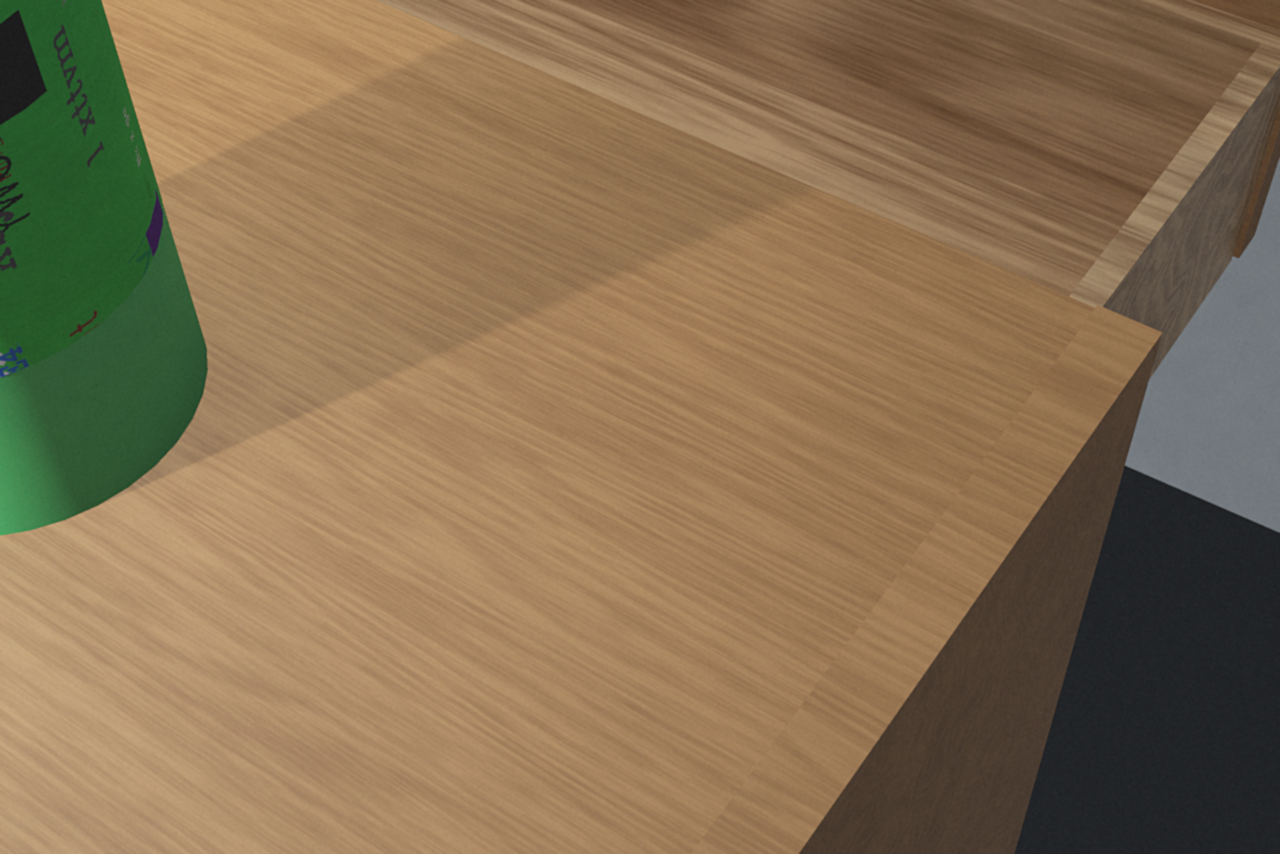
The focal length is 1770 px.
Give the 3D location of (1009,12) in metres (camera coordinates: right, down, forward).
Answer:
(0.109, -0.122, 0.519)

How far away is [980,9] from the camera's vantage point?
524mm

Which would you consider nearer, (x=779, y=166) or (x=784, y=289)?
(x=784, y=289)

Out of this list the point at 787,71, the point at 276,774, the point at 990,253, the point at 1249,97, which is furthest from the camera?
the point at 787,71

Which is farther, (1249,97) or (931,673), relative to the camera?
(1249,97)

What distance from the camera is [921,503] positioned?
0.331m

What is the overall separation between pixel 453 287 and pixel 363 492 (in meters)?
0.057

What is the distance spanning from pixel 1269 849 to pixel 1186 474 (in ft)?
4.176

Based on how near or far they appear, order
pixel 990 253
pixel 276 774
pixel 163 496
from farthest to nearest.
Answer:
pixel 990 253, pixel 163 496, pixel 276 774

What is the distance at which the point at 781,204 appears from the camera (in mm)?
387

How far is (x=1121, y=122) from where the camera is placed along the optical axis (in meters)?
0.521

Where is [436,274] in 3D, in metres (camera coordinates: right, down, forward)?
(-0.043, -0.032, 0.375)

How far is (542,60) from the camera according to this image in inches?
23.97

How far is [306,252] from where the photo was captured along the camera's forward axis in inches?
14.99

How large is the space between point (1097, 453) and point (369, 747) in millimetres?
157

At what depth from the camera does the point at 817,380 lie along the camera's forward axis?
352 millimetres

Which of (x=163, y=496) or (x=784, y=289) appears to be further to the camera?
(x=784, y=289)

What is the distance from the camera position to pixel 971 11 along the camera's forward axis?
52.7 cm

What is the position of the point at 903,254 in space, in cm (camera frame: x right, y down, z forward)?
(5.6, -3.7, 37.6)

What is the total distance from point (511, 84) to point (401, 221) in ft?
0.170

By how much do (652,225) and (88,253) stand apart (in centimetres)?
12.8

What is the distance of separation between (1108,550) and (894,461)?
0.622 metres

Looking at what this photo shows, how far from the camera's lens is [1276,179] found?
7.733 feet
